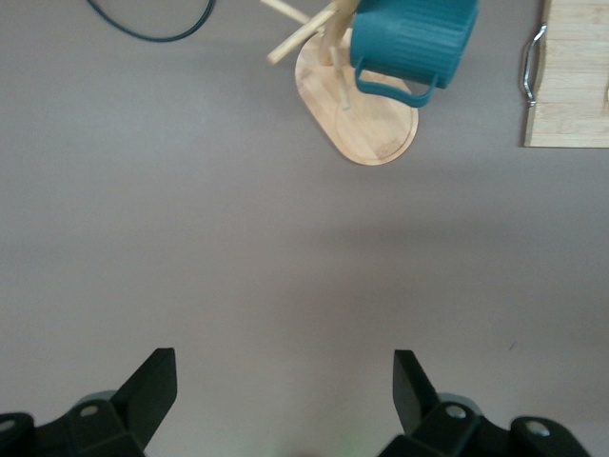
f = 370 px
Q1. Is pixel column 49, row 105 nearer to the point the photo was taken from than pixel column 57, row 365?
A1. Yes.

Q2. Which one is farther, camera-wise: pixel column 471, row 114 or pixel column 452, row 347? Answer in a sentence.
A2. Pixel column 452, row 347 lies farther out.

Q3. Straight-line distance, pixel column 471, row 114 to pixel column 49, row 105? Tell me briefly.
A3. Roughly 64.7 cm in a straight line.

Q4. Where along the depth axis is pixel column 104, row 123, counting from the camera? Tell me briefly.
A4. Looks like 55.9 cm.

Q5. At what distance from the camera does pixel column 304, row 241 appear? Tell me briefly.
A5. Looks like 61.3 cm.

Q6. is the camera less than 61 cm away from pixel column 362, row 46
A6. Yes.

